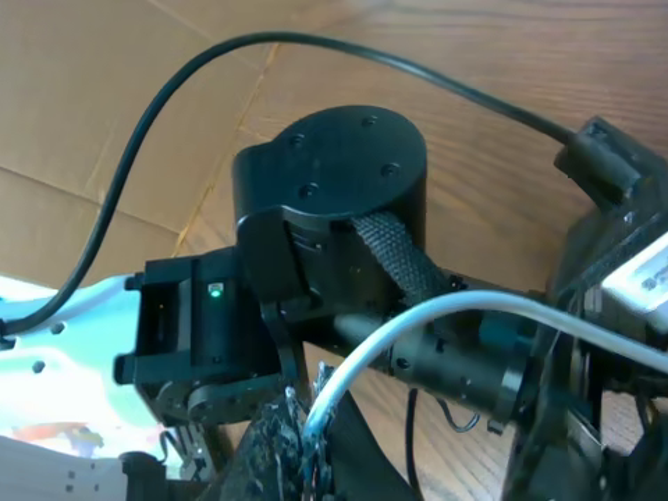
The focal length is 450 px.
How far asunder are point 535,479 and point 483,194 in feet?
0.99

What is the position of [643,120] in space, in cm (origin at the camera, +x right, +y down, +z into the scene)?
(21.5, -9.1, 33.0)

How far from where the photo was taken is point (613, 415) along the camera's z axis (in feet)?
0.94

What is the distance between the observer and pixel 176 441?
610 mm

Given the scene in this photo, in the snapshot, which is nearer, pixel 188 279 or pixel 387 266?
pixel 387 266

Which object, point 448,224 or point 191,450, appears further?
point 191,450

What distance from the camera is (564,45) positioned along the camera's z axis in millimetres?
400

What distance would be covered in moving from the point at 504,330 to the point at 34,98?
856mm

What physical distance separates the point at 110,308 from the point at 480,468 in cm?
27.8

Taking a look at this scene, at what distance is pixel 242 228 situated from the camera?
0.15 metres

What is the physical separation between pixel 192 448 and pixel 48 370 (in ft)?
1.49

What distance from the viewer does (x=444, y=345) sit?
183mm

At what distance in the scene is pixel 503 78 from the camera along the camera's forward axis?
0.44 metres

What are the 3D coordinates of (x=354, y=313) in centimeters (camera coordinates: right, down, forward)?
(0.7, 2.4, 17.6)

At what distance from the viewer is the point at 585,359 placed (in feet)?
0.54

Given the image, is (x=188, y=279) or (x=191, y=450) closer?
(x=188, y=279)

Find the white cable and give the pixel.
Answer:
(404, 319)

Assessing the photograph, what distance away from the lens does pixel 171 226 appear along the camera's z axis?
93.9 centimetres
